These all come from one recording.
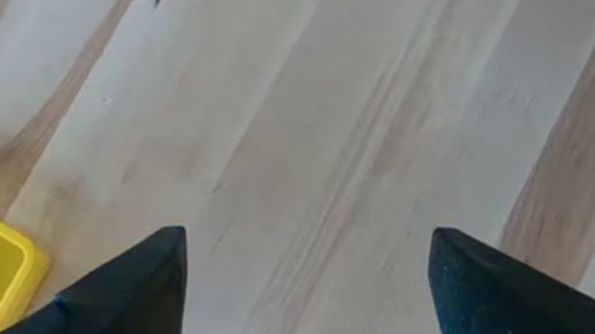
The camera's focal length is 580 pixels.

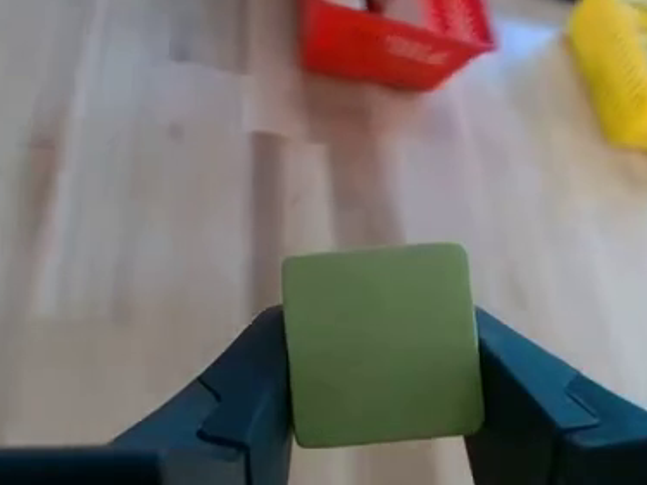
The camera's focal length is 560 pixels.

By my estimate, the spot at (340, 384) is 9 cm from the camera.
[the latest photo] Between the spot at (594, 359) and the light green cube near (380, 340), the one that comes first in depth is the light green cube near (380, 340).
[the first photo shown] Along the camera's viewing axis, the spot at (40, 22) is 30 cm out.
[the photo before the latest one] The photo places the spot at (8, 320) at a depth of 25 cm.
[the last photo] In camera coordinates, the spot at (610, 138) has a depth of 42 cm.
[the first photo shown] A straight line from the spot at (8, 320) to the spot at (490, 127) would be 25 cm long.
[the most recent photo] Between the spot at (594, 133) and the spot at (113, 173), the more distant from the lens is the spot at (594, 133).
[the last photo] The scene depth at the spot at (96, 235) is 24 cm.
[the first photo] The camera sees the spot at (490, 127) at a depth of 30 cm.
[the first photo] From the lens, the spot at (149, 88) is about 30 cm away.
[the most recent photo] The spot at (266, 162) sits 29 cm from the camera.
